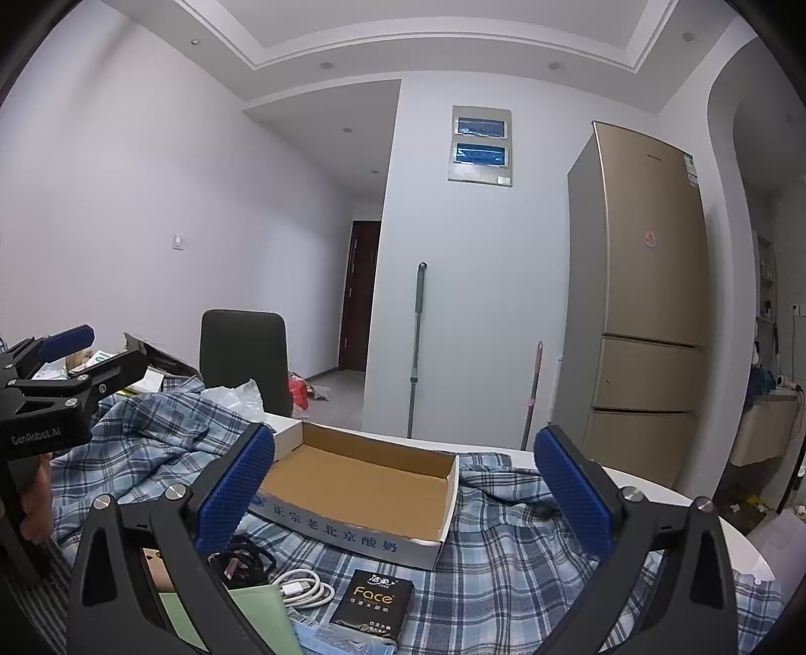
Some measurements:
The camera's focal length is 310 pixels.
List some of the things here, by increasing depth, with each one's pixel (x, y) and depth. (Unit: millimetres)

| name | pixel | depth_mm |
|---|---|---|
| white charging cable | [300, 588] | 167 |
| black cable | [244, 563] | 171 |
| open cardboard box | [377, 499] | 338 |
| clear plastic bag | [245, 400] | 517 |
| gold refrigerator | [629, 390] | 850 |
| dark gray chair | [237, 347] | 1067 |
| red plastic bag | [297, 385] | 2486 |

